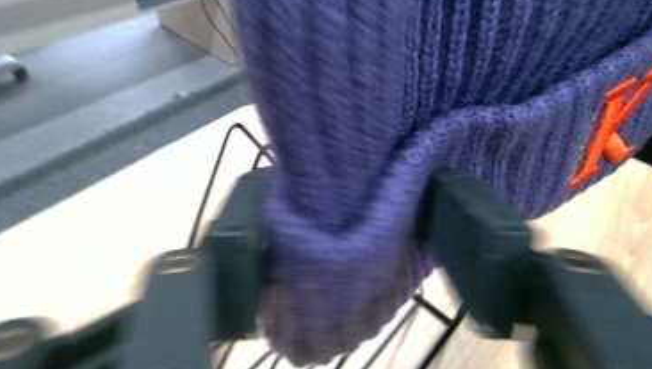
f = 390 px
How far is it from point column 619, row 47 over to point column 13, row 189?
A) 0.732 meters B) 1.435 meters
B) 1.435 meters
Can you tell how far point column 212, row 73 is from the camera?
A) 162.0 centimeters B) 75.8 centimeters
A) 162.0 centimeters
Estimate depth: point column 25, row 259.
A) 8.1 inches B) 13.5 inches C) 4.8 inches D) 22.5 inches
B) 13.5 inches
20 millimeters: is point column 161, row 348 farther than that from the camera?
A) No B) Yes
B) Yes
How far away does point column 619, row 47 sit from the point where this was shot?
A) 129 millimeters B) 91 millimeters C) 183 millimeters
A) 129 millimeters
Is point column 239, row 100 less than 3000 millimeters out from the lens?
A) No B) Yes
B) Yes
